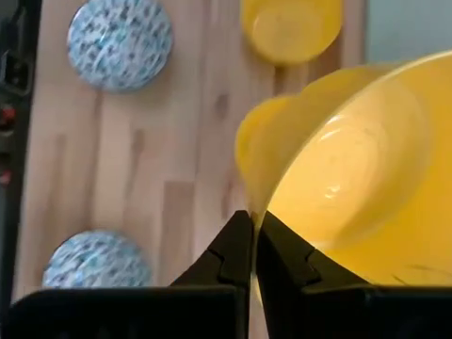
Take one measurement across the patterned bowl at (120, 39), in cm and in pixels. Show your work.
Physical size ~ 12.3 cm
Opposite edges: (68, 45), (171, 45)
Size in the image = 171 - 68 = 103 px
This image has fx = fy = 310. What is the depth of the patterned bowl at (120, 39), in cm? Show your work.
Depth = focal length * physical size / size in the image = 310 * 12.3 / 103 = 37.0 cm
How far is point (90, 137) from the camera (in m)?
0.40
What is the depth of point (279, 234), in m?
0.08
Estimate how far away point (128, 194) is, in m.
0.40
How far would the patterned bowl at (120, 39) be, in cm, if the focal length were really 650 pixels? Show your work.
Depth = focal length * physical size / size in the image = 650 * 12.3 / 103 = 77.6 cm
